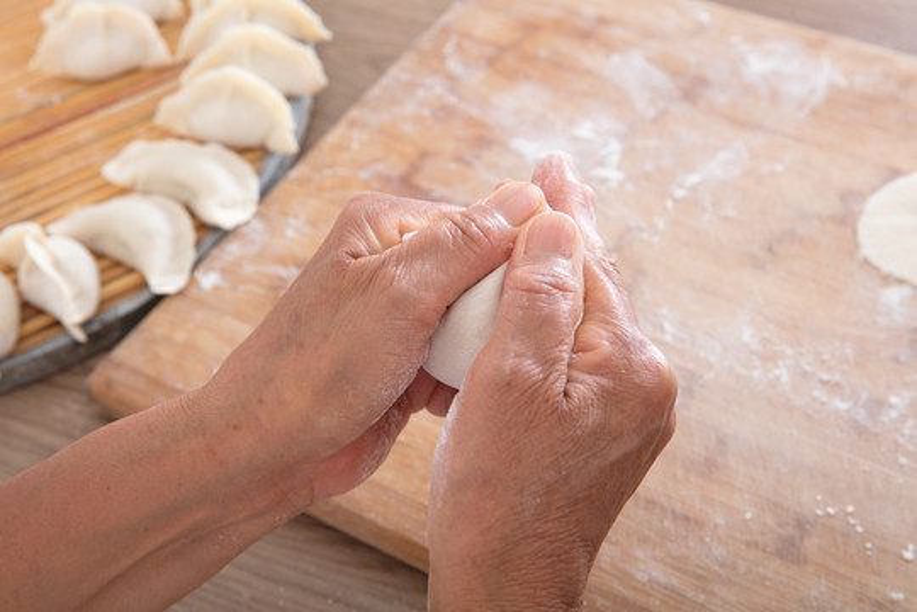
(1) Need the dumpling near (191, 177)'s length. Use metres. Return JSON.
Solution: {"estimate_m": 0.075}
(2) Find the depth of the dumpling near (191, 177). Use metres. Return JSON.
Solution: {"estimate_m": 0.711}
